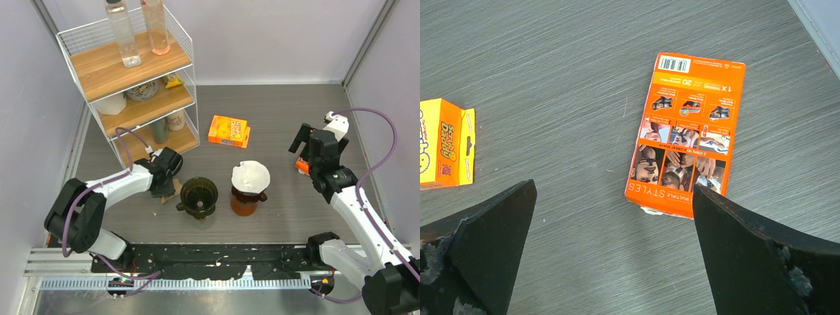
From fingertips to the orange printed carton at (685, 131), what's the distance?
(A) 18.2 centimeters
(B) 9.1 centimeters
(A)

